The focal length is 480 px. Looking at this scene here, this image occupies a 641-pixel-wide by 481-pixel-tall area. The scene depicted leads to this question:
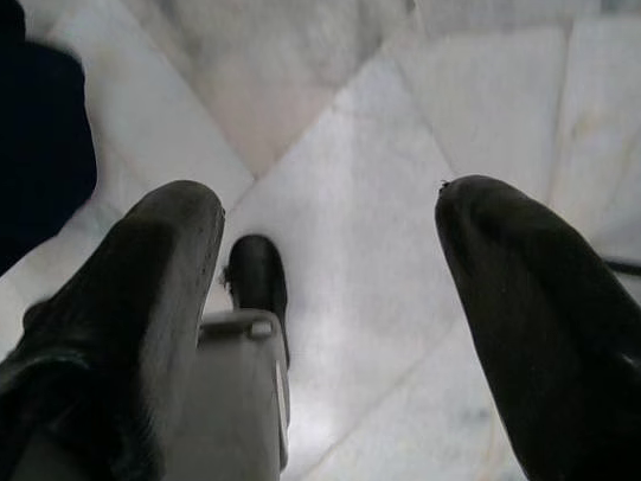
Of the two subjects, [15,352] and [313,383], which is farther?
[313,383]

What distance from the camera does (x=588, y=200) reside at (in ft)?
2.115

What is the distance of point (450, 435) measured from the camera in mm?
652

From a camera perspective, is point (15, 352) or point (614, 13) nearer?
point (15, 352)

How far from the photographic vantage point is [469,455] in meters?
0.654

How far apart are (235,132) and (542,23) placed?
0.424 metres

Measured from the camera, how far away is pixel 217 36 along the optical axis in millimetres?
606

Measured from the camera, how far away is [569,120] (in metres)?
0.635

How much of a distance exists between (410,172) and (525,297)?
1.888 feet

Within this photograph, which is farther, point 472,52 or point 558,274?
point 472,52

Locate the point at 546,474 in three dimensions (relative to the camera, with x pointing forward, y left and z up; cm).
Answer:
(6.7, -3.2, -3.3)

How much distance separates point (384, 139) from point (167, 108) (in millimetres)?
282

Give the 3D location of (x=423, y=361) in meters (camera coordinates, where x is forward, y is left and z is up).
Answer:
(0.644, -0.140, -0.165)

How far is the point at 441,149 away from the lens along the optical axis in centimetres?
62.8

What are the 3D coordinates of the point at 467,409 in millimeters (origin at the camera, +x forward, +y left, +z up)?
(650, -202, -232)

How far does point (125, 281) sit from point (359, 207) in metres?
0.573

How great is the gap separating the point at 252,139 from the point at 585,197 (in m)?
0.454

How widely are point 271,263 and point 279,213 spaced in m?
0.066

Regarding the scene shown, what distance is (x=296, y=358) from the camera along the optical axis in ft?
2.098

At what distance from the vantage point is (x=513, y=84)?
0.627 meters

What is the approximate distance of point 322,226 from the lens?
62.8 centimetres
